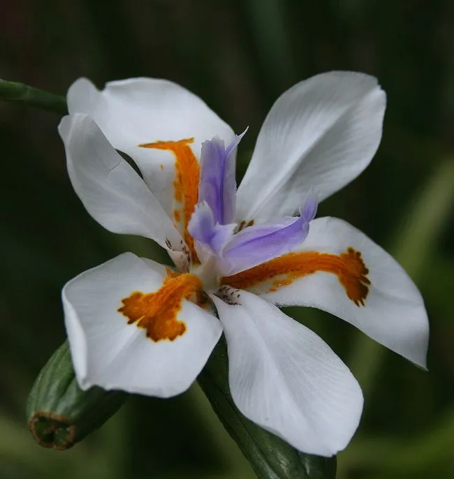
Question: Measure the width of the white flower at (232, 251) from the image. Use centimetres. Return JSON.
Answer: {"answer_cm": 7.6}

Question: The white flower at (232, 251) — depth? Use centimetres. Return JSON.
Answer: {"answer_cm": 19.7}

